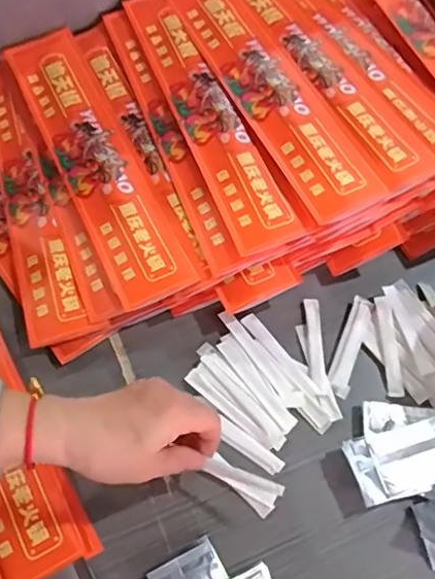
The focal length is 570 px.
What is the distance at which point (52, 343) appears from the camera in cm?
48.5

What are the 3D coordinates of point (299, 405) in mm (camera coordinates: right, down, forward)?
(68, 98, 482)

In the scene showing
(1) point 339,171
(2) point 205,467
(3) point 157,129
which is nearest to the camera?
(2) point 205,467

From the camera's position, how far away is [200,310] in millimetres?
522

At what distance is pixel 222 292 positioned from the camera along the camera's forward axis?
511 millimetres

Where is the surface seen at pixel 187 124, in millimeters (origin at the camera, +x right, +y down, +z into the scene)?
(-30, -156, 549)

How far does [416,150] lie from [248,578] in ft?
1.230

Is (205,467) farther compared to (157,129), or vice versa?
(157,129)

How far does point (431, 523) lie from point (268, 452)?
0.445 feet

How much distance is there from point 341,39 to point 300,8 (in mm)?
61

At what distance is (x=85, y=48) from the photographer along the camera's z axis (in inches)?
24.44

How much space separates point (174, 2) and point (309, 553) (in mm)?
552

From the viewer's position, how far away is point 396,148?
50.8cm

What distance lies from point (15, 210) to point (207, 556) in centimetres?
35.3

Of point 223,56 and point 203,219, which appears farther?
point 223,56

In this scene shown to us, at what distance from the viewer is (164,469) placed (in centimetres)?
40.2

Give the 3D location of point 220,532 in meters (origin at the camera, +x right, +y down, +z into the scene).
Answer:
(0.002, 0.188, 0.437)

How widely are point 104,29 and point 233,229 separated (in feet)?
0.963

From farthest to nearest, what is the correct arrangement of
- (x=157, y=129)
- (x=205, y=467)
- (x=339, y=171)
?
(x=157, y=129) > (x=339, y=171) > (x=205, y=467)

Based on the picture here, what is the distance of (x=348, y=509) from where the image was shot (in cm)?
45.3

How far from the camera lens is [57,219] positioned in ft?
1.760

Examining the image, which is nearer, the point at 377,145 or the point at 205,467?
the point at 205,467

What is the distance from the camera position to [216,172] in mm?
522
